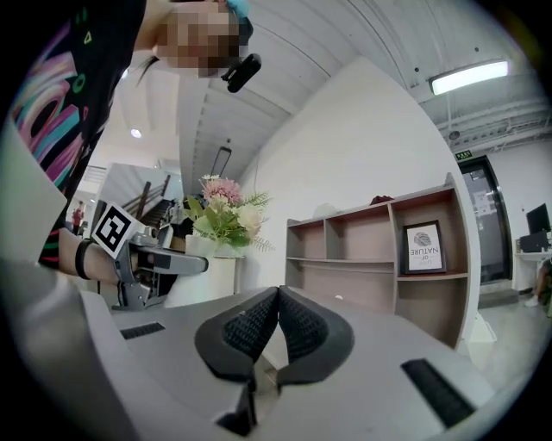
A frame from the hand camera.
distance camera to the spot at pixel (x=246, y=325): 6.6 centimeters.
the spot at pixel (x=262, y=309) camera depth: 8.2 centimeters.
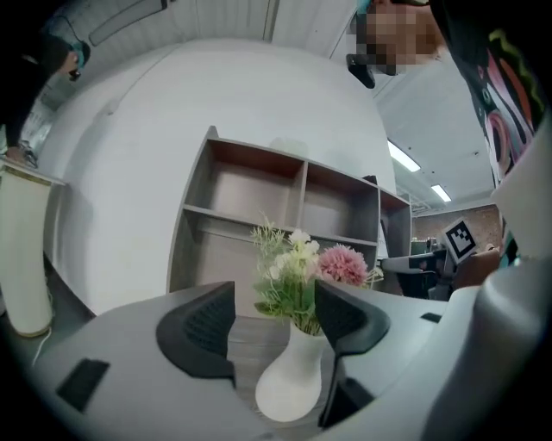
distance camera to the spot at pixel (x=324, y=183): 49.9 centimeters.
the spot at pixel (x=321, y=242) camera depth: 48.5 centimeters.
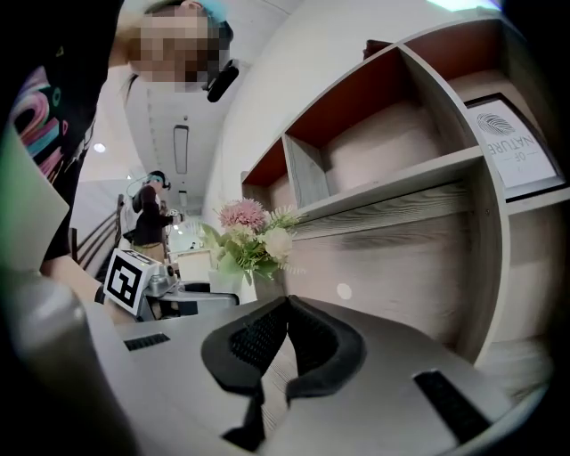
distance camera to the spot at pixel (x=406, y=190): 17.9 centimeters.
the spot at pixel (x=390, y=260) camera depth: 24.9 centimeters.
